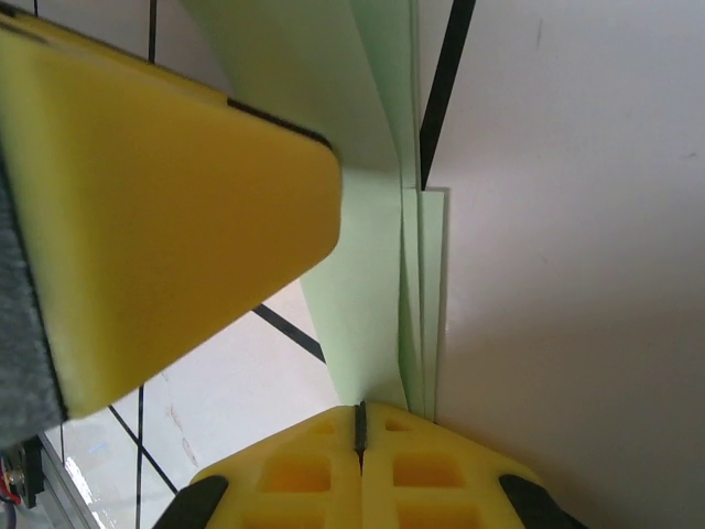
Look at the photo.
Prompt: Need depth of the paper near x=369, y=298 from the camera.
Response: roughly 3.5 in

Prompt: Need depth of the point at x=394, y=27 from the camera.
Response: roughly 3.0 in

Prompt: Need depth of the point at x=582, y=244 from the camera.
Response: roughly 2.5 in

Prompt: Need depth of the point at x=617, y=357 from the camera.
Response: roughly 2.5 in

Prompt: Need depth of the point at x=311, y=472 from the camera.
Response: roughly 2.8 in

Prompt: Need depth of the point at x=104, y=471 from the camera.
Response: roughly 9.0 in

